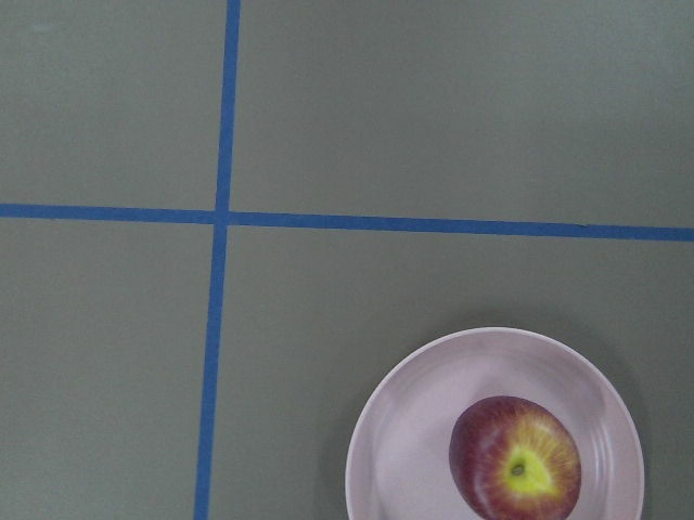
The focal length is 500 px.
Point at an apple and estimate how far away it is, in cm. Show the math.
Pixel: (514, 460)
Edges: (449, 457), (578, 457)
Apparent size = 578 - 449 = 129 px
Physical size ≈ 7.5 cm
Depth = focal length × physical size / apparent size = 500 × 7.5 / 129 = 29.1 cm
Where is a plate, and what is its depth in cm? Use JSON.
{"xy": [398, 479], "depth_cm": 35.5}
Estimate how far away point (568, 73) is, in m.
0.39
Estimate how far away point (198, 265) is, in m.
0.37
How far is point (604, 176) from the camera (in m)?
0.38
